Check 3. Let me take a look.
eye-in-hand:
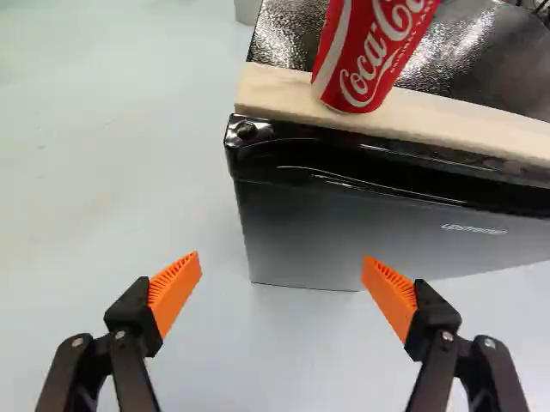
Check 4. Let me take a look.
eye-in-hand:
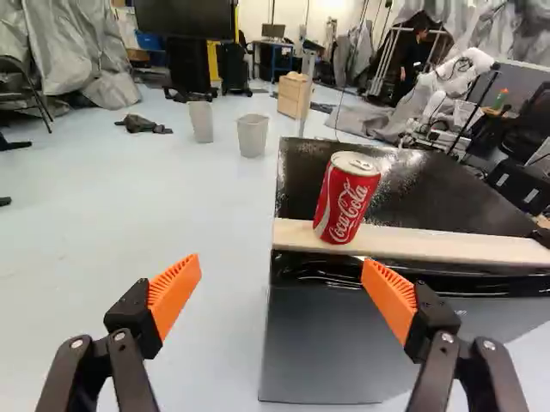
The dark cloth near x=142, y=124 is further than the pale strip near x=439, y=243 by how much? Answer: 2158 millimeters
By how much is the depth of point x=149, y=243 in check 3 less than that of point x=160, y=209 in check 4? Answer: 600 millimeters
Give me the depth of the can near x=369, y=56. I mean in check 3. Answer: 127 millimeters
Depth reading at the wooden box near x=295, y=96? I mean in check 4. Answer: 3267 millimeters
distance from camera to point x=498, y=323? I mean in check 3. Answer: 912 millimeters
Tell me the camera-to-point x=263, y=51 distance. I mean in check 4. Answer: 5963 millimeters
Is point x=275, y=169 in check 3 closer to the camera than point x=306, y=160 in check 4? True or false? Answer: true
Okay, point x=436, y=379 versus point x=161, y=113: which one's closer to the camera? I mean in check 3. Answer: point x=436, y=379
